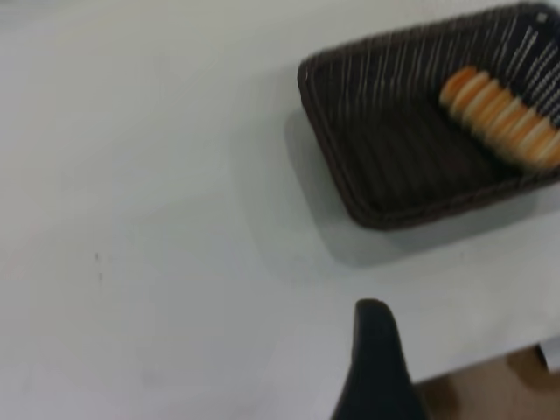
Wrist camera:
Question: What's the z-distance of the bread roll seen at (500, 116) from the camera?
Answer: It's roughly 22.2 in from the lens.

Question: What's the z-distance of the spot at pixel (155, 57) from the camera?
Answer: It's roughly 25.7 in from the lens.

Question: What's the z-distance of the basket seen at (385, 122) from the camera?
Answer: It's roughly 23.9 in from the lens.

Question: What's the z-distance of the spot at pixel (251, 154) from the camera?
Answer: It's roughly 23.6 in from the lens.

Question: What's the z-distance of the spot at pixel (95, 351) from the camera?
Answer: It's roughly 19.9 in from the lens.

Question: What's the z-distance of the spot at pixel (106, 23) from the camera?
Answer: It's roughly 26.4 in from the lens.

